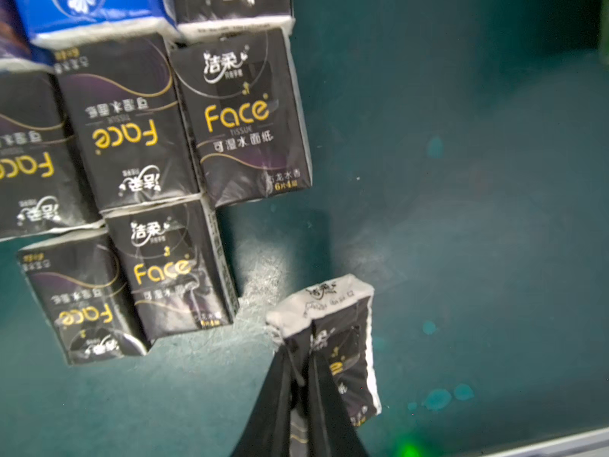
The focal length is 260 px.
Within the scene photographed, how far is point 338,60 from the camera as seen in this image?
0.425 feet

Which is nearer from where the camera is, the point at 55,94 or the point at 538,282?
the point at 55,94

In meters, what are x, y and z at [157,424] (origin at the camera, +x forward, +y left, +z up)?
(0.170, 0.102, -0.126)

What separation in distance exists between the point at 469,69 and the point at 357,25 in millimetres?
62

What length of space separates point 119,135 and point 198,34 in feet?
0.173

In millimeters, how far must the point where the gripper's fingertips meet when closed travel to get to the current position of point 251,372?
85

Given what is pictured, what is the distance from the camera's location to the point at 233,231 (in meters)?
0.143

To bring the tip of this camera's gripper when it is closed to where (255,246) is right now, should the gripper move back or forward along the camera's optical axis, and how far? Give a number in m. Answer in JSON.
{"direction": "forward", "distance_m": 0.051}

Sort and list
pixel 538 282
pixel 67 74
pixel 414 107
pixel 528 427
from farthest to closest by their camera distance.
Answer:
pixel 528 427 > pixel 538 282 > pixel 414 107 > pixel 67 74

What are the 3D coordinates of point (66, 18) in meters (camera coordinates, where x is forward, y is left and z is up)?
(0.090, 0.090, 0.074)

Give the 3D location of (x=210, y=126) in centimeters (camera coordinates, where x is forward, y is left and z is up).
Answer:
(10.9, 4.1, 4.2)

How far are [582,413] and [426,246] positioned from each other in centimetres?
17.7

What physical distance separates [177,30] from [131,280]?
107 mm

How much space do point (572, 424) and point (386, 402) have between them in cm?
14.2

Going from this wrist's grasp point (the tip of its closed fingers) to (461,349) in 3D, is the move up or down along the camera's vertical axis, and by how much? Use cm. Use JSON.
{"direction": "down", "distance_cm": 2.4}

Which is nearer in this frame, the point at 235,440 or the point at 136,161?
the point at 136,161

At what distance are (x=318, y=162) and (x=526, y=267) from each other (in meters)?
0.143

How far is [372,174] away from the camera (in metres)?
0.144

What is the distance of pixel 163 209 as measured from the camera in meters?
0.116

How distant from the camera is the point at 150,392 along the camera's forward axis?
0.536 feet

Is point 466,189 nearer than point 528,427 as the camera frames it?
Yes

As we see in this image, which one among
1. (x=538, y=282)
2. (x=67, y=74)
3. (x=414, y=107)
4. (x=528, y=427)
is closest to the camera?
(x=67, y=74)

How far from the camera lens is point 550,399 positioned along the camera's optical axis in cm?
19.4

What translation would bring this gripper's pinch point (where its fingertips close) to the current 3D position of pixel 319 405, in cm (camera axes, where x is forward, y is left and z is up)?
(-2.3, -1.0, 0.4)

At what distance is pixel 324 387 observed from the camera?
79mm

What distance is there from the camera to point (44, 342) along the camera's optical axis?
0.148 meters

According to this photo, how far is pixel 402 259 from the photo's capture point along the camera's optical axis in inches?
6.20
